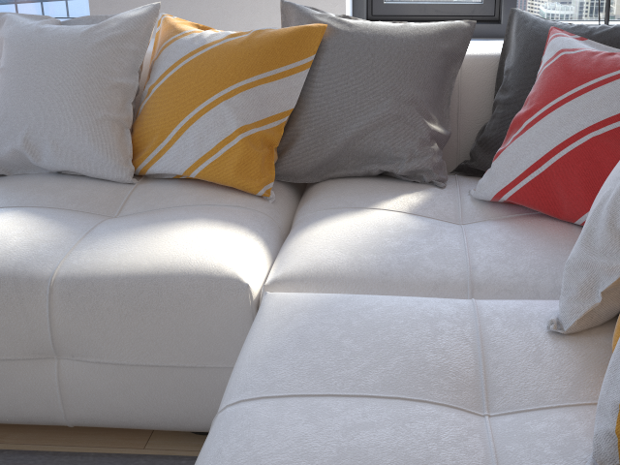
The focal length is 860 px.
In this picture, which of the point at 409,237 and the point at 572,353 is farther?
the point at 409,237

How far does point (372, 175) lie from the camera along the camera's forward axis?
2.25m

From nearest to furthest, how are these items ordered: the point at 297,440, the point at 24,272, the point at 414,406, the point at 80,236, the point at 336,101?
1. the point at 297,440
2. the point at 414,406
3. the point at 24,272
4. the point at 80,236
5. the point at 336,101

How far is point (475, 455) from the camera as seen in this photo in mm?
1113

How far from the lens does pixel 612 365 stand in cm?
109

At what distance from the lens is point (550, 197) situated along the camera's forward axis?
1902mm

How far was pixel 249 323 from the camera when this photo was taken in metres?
1.71

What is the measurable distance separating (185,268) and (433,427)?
734 millimetres

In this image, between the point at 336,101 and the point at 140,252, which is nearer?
the point at 140,252

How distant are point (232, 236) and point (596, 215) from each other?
79 centimetres

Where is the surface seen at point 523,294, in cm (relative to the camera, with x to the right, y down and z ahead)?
(41, 12, 164)

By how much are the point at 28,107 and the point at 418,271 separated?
1.19 metres

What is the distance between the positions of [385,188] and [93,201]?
0.73 m

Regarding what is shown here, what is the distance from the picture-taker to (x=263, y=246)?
190 cm

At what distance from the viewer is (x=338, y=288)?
1.68 metres

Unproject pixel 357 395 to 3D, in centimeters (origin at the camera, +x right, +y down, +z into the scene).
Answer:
(7, 24, 125)

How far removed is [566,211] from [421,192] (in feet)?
1.29

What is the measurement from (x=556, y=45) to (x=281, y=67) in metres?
0.69

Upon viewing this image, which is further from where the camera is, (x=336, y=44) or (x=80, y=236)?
(x=336, y=44)

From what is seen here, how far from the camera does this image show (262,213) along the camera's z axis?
2060mm

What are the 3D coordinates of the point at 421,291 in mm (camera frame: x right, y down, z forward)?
(218, 114, 1664)

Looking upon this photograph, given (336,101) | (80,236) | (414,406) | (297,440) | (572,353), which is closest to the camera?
(297,440)

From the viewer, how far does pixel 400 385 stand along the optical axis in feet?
4.20
